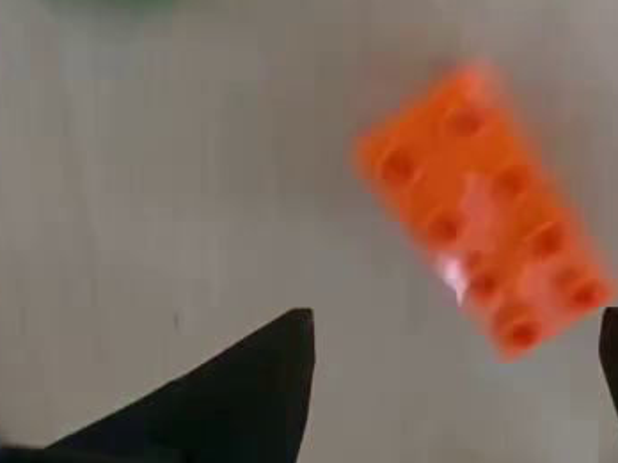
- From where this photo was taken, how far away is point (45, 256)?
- 15.5 centimetres
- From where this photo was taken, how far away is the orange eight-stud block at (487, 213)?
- 11.5 centimetres
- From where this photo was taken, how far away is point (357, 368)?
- 15.6 centimetres
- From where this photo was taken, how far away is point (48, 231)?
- 15.3 centimetres
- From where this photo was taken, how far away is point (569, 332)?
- 14.6 centimetres
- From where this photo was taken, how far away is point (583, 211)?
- 13.5 centimetres
